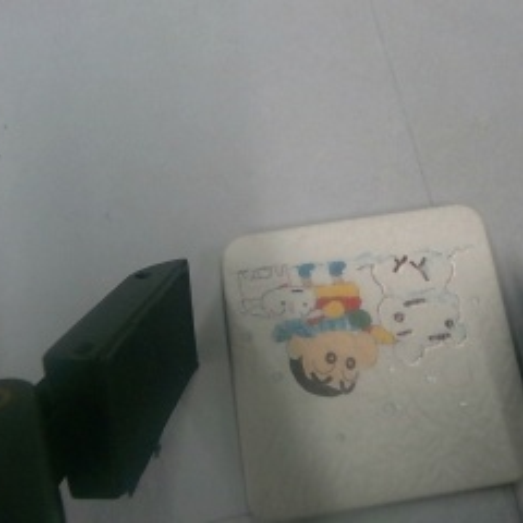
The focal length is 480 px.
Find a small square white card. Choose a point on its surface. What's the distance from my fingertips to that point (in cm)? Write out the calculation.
Where the fingertips would meet: pixel (363, 288), depth ≈ 11.2 cm
Small square white card: pixel (382, 410), depth ≈ 9.5 cm
Ahead = object depth - fingertip depth = 9.5 - 11.2 = -1.7 cm
Right of the fingertips ≈ 0.3 cm
Down from the fingertips ≈ 2.4 cm
Distance = sqrt(ahead^2 + right^2 + down^2) = sqrt((-1.7)^2 + 0.3^2 + 2.4^2) = 3.0 cm
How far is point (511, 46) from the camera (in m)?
0.12
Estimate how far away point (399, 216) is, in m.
0.10
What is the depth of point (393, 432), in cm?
9.4
